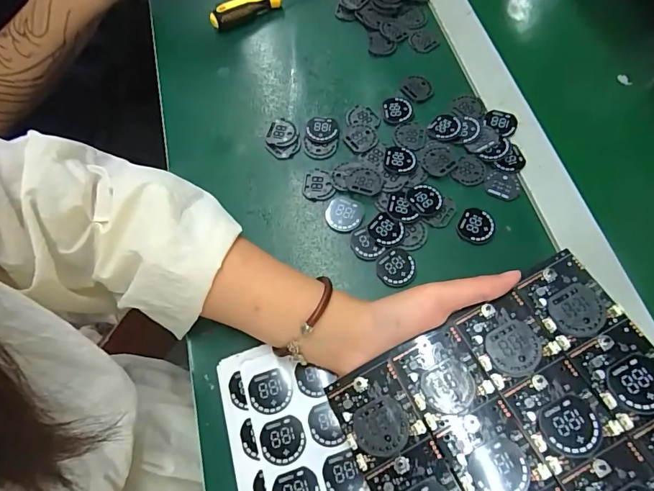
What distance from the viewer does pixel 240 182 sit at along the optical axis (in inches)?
14.74

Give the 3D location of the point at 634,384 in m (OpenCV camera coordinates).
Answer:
(0.175, 0.079, 0.228)

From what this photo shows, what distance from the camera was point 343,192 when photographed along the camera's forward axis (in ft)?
1.190

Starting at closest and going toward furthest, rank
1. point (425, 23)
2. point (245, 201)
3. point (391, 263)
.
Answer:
point (391, 263)
point (245, 201)
point (425, 23)

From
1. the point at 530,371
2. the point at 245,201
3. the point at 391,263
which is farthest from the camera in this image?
the point at 245,201

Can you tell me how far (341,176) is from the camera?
0.368 metres

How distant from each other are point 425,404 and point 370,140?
0.773 ft

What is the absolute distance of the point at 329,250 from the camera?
0.345 metres

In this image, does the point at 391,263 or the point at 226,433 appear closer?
the point at 226,433

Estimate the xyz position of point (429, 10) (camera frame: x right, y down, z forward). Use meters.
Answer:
(0.112, -0.255, 0.450)

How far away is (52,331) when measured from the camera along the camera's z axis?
242mm

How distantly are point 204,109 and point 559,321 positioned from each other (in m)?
0.355

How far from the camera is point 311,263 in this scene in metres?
0.344

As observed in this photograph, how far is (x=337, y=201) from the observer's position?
0.358 metres

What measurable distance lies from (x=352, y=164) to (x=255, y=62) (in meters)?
0.163

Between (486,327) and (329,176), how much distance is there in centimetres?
18.6

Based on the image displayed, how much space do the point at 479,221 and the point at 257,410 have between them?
22.5cm

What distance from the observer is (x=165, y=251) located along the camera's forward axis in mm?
279

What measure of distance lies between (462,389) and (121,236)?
237mm

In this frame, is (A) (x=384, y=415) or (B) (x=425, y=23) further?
(B) (x=425, y=23)

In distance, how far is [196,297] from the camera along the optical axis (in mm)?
286

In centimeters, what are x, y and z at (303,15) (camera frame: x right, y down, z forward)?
(-2.6, -25.7, 47.1)

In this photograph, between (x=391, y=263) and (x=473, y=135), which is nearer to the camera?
(x=391, y=263)
